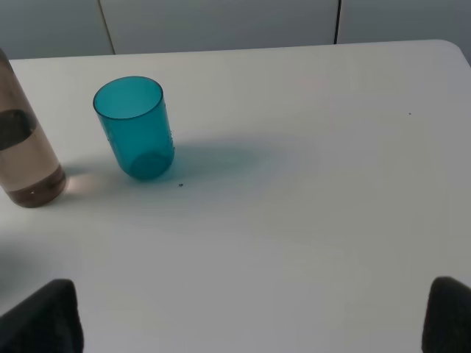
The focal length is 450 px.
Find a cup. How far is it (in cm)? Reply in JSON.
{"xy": [129, 103], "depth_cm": 49.1}
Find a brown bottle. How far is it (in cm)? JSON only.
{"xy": [32, 173], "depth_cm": 45.5}
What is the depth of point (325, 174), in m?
0.488
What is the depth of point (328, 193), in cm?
47.0
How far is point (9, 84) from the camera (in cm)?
40.2
